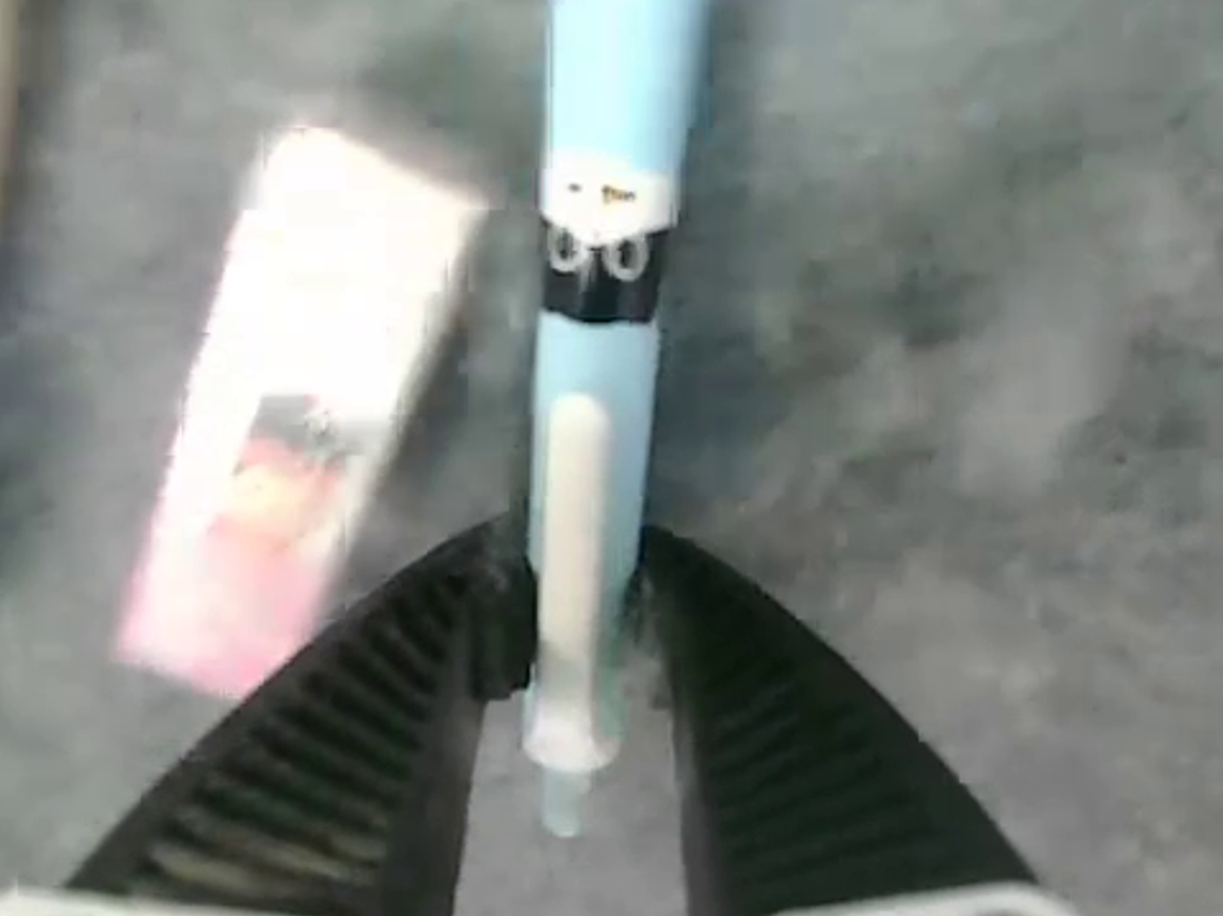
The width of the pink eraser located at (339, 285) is 19 millimetres.
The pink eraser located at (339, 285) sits 99 millimetres from the camera.
